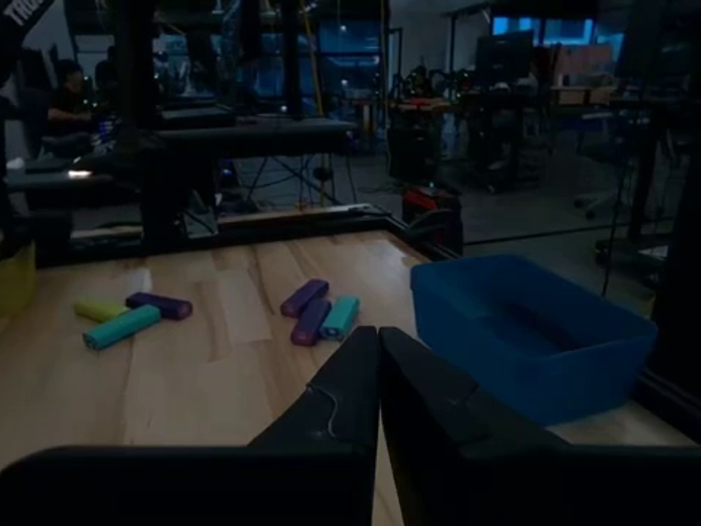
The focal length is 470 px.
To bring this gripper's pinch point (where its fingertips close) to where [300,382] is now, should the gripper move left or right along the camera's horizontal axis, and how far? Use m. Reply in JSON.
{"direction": "left", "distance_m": 0.050}

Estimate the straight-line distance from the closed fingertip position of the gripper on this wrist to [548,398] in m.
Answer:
0.27

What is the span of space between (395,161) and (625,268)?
2606mm

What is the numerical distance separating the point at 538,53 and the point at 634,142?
192.3 cm

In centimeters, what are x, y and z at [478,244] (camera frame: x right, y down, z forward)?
(89.3, -12.7, 337.8)

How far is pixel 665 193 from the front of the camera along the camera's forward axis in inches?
122.45

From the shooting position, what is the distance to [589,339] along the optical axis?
0.40 meters

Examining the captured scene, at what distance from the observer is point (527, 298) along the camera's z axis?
0.47m

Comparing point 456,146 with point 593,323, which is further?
point 456,146

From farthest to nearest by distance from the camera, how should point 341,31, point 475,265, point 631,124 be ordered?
1. point 341,31
2. point 631,124
3. point 475,265

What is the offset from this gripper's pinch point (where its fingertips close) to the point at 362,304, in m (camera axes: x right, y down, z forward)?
(0.007, 0.029, 0.438)

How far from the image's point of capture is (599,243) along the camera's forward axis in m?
3.28

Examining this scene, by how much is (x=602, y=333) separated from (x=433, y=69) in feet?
16.41

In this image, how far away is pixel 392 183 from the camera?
4.81 meters

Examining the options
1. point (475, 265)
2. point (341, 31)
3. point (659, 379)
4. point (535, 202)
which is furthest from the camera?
point (341, 31)

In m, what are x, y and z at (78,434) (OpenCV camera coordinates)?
(-0.202, 0.127, 0.339)

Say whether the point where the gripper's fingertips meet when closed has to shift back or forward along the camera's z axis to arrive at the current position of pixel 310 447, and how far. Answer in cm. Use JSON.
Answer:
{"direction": "back", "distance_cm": 5.3}

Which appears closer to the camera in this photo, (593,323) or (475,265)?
(593,323)

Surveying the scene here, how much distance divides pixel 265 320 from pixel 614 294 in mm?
2542

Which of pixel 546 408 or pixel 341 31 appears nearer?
pixel 546 408

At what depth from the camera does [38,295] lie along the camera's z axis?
1.875 ft

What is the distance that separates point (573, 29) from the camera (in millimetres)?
4390

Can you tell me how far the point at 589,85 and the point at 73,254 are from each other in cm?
479.3

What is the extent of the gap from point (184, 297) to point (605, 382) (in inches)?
17.50

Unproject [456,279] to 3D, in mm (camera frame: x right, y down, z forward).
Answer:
(109, 18, 496)

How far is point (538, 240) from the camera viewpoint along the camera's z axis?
348.6 cm

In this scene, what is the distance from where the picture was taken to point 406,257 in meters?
0.69
